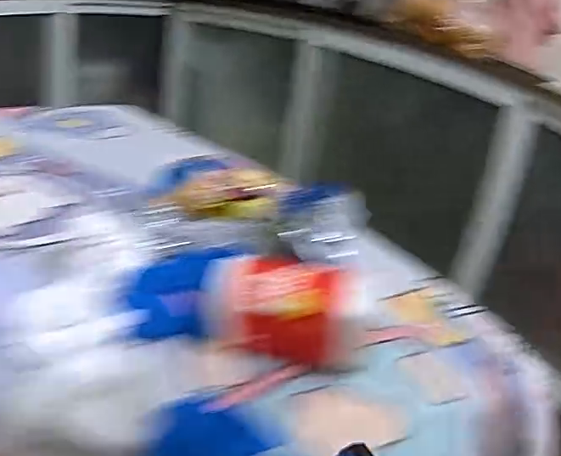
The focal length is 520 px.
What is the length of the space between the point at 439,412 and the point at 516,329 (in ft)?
3.29

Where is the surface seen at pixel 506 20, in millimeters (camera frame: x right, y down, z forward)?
(658, -574, 1275)

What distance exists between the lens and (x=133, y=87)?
1715mm

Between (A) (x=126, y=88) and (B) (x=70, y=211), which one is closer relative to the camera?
(B) (x=70, y=211)

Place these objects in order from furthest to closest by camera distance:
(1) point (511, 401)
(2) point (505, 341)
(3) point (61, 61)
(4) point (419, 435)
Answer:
1. (3) point (61, 61)
2. (2) point (505, 341)
3. (1) point (511, 401)
4. (4) point (419, 435)

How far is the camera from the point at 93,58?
1.54 metres

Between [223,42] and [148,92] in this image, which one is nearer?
[223,42]

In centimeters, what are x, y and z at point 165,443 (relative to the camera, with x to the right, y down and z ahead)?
(-3.9, 7.8, 17.4)

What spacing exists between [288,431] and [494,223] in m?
1.03

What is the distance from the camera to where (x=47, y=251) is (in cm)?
36.8

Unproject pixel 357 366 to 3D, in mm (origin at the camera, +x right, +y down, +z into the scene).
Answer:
(52, 85, 326)

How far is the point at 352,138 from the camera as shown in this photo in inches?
53.97

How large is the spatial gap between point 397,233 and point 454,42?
50.4cm

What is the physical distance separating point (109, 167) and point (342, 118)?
3.033 ft

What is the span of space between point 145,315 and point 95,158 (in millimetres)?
352

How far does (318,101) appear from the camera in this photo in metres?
1.41

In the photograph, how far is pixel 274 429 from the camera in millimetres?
255

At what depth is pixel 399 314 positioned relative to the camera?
15.89 inches

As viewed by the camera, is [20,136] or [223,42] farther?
[223,42]

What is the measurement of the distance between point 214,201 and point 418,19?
0.97m

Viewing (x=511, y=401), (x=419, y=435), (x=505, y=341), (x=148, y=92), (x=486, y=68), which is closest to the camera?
(x=419, y=435)

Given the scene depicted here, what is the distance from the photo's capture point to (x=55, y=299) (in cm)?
25.5

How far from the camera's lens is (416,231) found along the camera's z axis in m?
1.30
